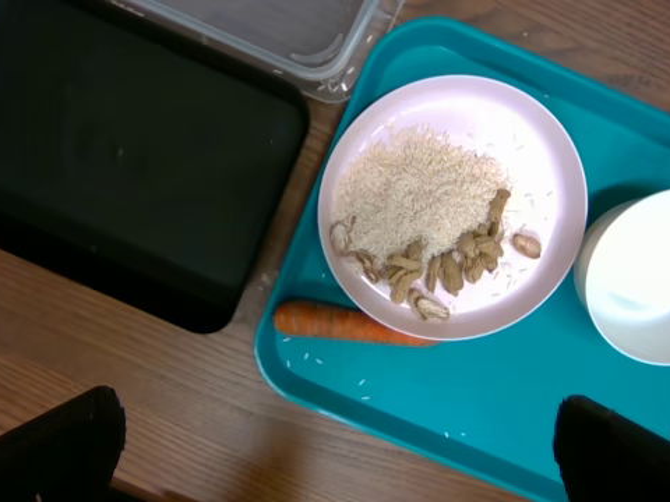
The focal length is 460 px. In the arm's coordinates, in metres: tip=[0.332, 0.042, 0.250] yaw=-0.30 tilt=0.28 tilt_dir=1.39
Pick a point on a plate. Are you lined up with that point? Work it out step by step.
Plate: pixel (493, 119)
Spot straight below the gripper: (352, 239)
Error right in the image ≈ 0.096 m
Error up in the image ≈ 0.085 m
Image right, in the arm's axes = (cos(yaw), sin(yaw)) = (cos(-0.30), sin(-0.30)) = (0.955, -0.296)
Image up, in the arm's axes = (-sin(yaw), cos(yaw)) = (0.296, 0.955)
Move = error right × image right + error up × image up = 0.096 × (0.955, -0.296) + 0.085 × (0.296, 0.955) = (0.117, 0.053) m
Goal = tip + move = (0.332, 0.042) + (0.117, 0.053) = (0.449, 0.095) m
Distance to move = √(0.117² + 0.053²) = 0.128 m
Lined up (within 0.02 m)? 0.128 ≥ 0.02, so no
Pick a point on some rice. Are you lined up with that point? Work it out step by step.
Rice: pixel (418, 186)
Spot straight below the gripper: (352, 239)
Error right in the image ≈ 0.046 m
Error up in the image ≈ 0.039 m
Image right, in the arm's axes = (cos(yaw), sin(yaw)) = (cos(-0.30), sin(-0.30)) = (0.955, -0.296)
Image up, in the arm's axes = (-sin(yaw), cos(yaw)) = (0.296, 0.955)
Move = error right × image right + error up × image up = 0.046 × (0.955, -0.296) + 0.039 × (0.296, 0.955) = (0.055, 0.024) m
Goal = tip + move = (0.332, 0.042) + (0.055, 0.024) = (0.387, 0.066) m
Distance to move = √(0.055² + 0.024²) = 0.060 m
Lined up (within 0.02 m)? 0.060 ≥ 0.02, so no
